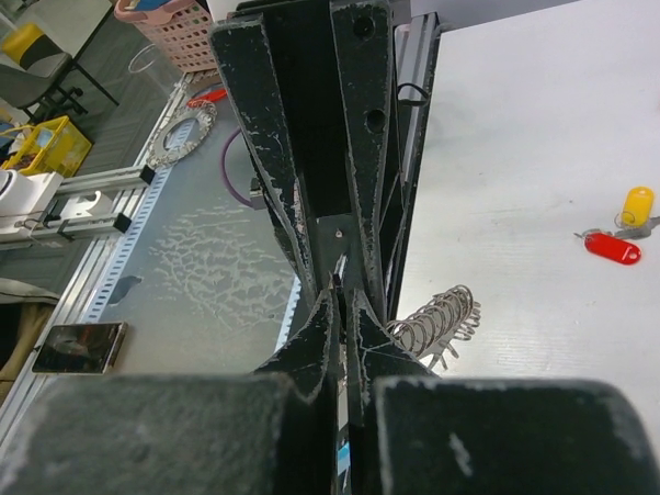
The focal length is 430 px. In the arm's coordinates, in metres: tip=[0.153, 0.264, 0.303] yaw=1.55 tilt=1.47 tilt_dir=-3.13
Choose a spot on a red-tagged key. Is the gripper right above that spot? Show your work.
Red-tagged key: pixel (603, 245)
Spot straight below the gripper: (468, 435)
Offset right in the image ≈ 0.156 m
Offset up in the image ≈ 0.159 m
Image right, in the arm's axes = (cos(yaw), sin(yaw)) = (cos(1.55), sin(1.55)) = (0.021, 1.000)
Image up, in the arm's axes = (-sin(yaw), cos(yaw)) = (-1.000, 0.021)
Move = offset right × image right + offset up × image up = 0.156 × (0.021, 1.000) + 0.159 × (-1.000, 0.021) = (-0.156, 0.159) m
New position = tip + move = (0.153, 0.264) + (-0.156, 0.159) = (-0.003, 0.423) m
Distance to move = √((-0.156)² + 0.159²) = 0.223 m
Lined up (within 0.02 m)? 0.223 ≥ 0.02, so no
